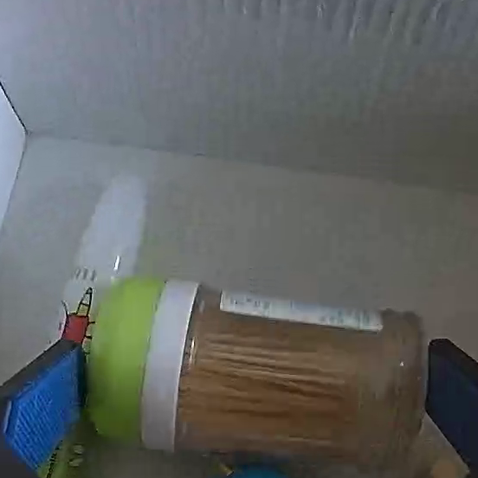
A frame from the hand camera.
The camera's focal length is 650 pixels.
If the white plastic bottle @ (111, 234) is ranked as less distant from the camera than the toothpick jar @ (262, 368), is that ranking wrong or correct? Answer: Wrong.
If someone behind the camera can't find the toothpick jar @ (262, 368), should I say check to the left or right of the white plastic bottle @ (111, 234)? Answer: Right.
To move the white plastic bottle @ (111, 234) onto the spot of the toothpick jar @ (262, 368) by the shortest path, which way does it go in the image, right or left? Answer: Right.
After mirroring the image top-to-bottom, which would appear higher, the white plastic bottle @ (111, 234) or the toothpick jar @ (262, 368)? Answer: The toothpick jar.
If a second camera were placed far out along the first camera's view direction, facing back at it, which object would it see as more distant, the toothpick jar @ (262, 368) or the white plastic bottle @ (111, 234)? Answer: The toothpick jar.
